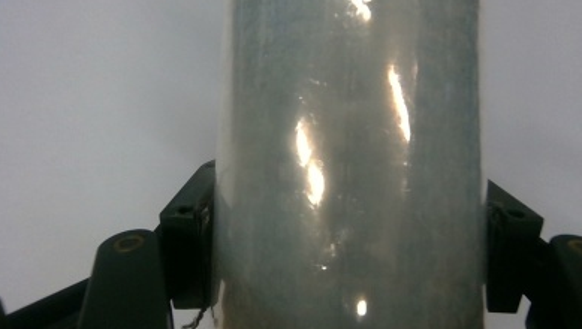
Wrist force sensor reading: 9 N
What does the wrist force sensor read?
9 N
Taking depth into account, what's the distance between the point located at (x=350, y=133) and point (x=111, y=184)? A rough figure will do.
17 cm
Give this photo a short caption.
A shiny grey object between two black gripper fingers against a pale background.
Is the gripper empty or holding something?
holding something
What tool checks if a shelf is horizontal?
a spirit level
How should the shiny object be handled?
Grip it firmly but gently, as its glossy surface may be slippery.
Find the difference in distance from the camera, point (x=145, y=120) versus the point located at (x=350, y=133). A rough figure will do.
13 cm
How much deeper does point (x=207, y=129) sit in the image than point (x=301, y=20)? A rough figure will do.
13 cm
